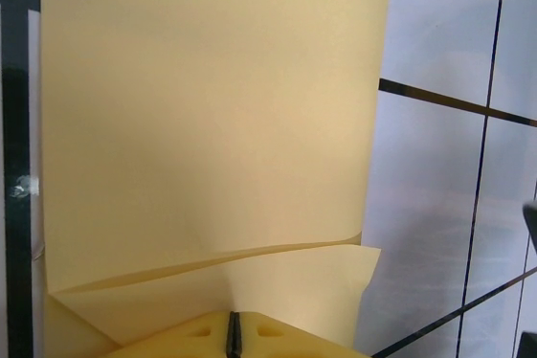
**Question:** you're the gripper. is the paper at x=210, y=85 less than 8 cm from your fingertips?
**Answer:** yes

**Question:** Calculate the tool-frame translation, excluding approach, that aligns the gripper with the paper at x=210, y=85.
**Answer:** left by 0.6 cm / up by 5.6 cm

